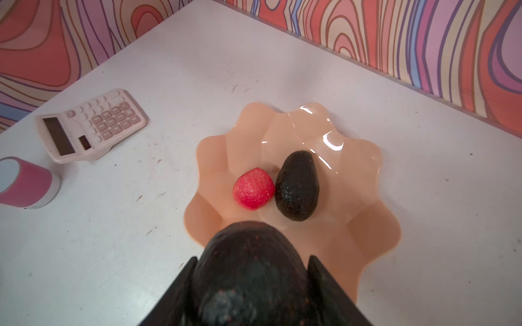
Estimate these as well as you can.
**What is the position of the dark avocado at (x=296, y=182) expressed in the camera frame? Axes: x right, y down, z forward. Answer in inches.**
(2.3, 1.0, 9.3)

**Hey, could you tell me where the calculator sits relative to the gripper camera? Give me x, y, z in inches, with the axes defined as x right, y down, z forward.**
(-12.0, -1.8, 12.7)

